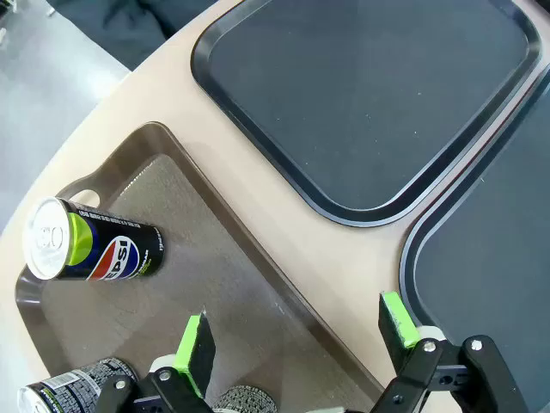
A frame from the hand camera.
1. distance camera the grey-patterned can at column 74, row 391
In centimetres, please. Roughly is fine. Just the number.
17
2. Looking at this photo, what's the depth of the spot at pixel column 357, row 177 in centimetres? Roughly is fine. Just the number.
24
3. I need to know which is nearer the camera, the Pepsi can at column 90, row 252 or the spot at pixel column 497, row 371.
spot at pixel column 497, row 371
